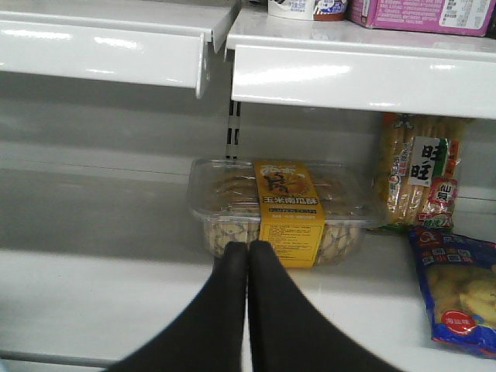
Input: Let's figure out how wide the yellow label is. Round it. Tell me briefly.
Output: Just about 7 cm.
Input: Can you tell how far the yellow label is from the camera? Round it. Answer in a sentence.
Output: I'd estimate 44 cm.
